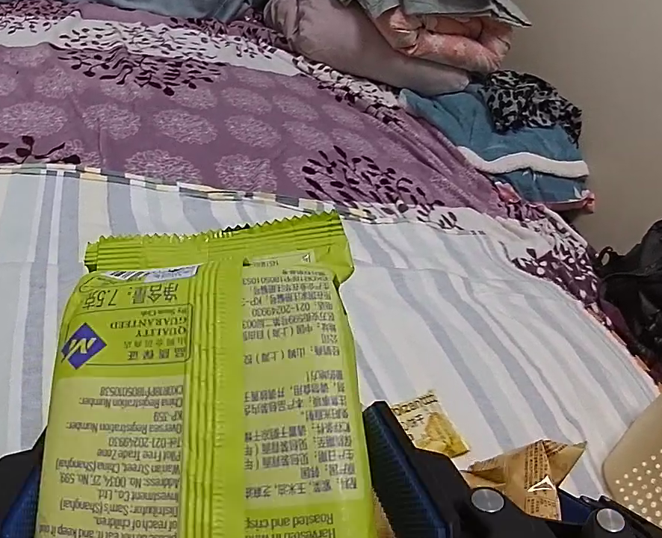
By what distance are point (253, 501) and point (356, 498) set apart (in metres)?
0.018

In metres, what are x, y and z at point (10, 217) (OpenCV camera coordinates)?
(-0.294, -0.053, 0.352)

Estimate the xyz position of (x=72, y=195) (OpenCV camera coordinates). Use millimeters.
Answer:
(-261, -80, 416)

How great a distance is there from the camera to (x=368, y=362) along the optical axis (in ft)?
1.088

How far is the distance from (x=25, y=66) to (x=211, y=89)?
0.341 metres

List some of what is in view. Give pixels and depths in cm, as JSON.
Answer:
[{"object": "large green seaweed snack packet", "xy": [203, 460], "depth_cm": 7.6}]

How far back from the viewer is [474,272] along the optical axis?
2.241 feet

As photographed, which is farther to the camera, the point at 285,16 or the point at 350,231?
the point at 285,16

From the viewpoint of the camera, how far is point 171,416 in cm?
8.1

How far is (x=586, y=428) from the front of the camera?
38.1 cm

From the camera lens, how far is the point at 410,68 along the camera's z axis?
1225 millimetres

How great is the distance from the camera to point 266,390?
0.087m

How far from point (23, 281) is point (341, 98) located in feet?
3.010

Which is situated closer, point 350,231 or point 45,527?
point 45,527

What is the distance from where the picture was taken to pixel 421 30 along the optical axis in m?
1.157

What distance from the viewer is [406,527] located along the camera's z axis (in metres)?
0.079

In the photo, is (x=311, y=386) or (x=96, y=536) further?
(x=311, y=386)

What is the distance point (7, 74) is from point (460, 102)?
1.159 metres
